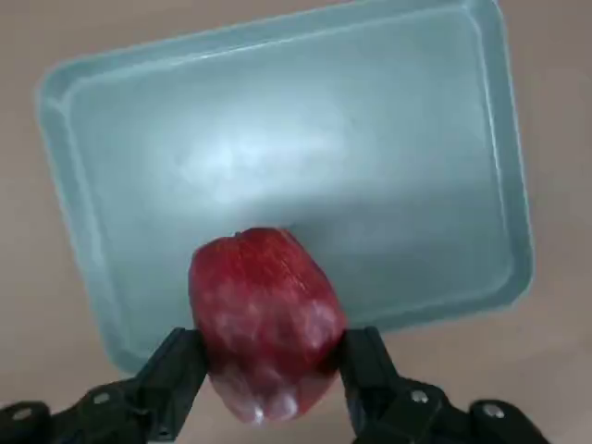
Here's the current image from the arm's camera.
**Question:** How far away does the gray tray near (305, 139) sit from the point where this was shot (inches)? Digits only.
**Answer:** 10.9

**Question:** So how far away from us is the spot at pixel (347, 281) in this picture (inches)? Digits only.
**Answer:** 11.5

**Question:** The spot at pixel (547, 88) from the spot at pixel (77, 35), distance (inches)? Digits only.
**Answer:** 14.3

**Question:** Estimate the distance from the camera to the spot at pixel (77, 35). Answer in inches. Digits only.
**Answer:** 10.5

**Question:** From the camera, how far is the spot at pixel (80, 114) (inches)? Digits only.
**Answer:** 10.7

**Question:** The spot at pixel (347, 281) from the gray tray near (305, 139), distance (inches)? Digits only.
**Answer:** 4.7

